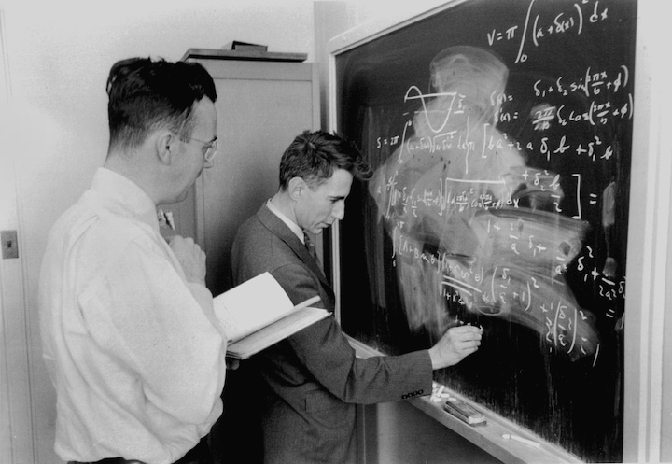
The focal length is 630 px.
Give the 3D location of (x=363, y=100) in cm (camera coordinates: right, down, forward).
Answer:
(9, -42, 203)

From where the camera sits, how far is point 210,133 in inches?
50.4

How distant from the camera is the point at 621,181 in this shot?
1.08m

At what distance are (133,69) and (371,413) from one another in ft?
4.79

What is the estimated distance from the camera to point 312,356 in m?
1.58

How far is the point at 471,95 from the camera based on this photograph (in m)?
1.48

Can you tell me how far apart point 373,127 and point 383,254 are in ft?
1.30

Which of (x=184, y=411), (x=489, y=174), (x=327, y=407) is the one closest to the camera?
(x=184, y=411)

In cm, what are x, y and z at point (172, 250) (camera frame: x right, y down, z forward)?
(-32, 4, 122)

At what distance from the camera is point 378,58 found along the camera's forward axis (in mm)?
1902

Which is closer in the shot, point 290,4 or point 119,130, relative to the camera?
point 119,130

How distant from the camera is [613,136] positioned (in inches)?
43.1

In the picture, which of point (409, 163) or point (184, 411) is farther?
point (409, 163)

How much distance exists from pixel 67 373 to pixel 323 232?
4.34 ft

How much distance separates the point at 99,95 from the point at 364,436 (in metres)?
1.66

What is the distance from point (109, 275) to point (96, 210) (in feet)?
0.45

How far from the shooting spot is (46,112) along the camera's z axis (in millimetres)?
2453

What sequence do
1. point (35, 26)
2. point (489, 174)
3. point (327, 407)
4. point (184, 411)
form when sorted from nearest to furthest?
point (184, 411) < point (489, 174) < point (327, 407) < point (35, 26)

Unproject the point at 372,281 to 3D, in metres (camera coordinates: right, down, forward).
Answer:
(0.12, 0.16, 2.05)

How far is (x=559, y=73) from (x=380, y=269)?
930 mm

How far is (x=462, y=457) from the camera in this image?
74.9 inches

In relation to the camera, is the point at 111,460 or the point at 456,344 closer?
the point at 111,460

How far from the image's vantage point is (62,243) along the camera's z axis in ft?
3.82
